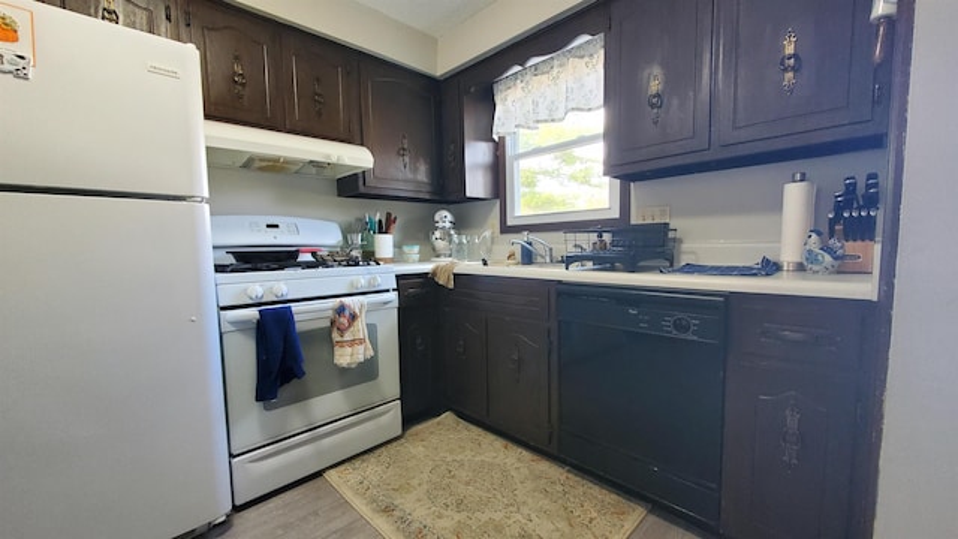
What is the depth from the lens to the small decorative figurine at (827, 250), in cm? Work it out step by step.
Edges: (818, 229), (818, 273)
True size across the view ≈ 15.7 cm
Size in the image = 273 − 229 = 44 px
Focal length ≈ 370 px
Distance from the camera = focal length × true size / size in the image = 370 × 15.7 / 44 = 132.0 cm
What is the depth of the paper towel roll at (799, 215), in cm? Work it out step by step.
Edges: (799, 172), (794, 270)
True size across the view ≈ 37.4 cm
Size in the image = √((799 − 794)² + (270 − 172)²) = 98 px
Distance from the camera = focal length × true size / size in the image = 370 × 37.4 / 98 = 141.2 cm
